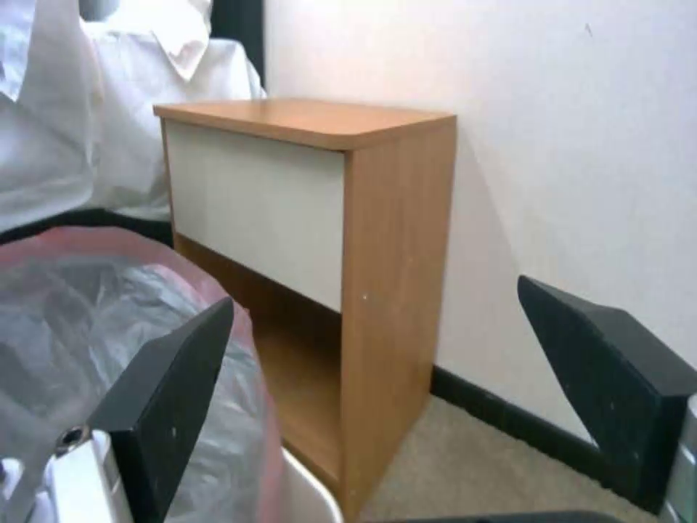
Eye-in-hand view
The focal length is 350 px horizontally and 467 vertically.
Operator: How far does point <308, 340> lie from the point of view of this shot, in inches? A rough figure will do. Format: JSON
Robot: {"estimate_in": 30}
Operator: How far does point <292, 98> lie from the point of view of this shot, in inches? A rough figure will do. Format: JSON
Robot: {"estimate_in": 31}
Operator: How far does point <88, 200> lie from the point of view of this shot, in inches? A rough figure will do. Format: JSON
Robot: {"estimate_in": 20}
Operator: How far does point <245, 246> lie from the point of view of this shot, in inches? A rough figure will do. Format: JSON
Robot: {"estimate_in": 20}
Operator: How far does point <208, 224> lie from the point of view of this shot, in inches? A rough figure will do. Format: JSON
Robot: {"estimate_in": 22}
Operator: How far does point <552, 203> lie from the point of view of this shot, in inches? A rough figure will do. Format: JSON
Robot: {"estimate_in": 22}
Operator: From where this photo was taken, how far away is point <554, 114>, in inches? A rough figure will do. Format: JSON
Robot: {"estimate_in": 21}
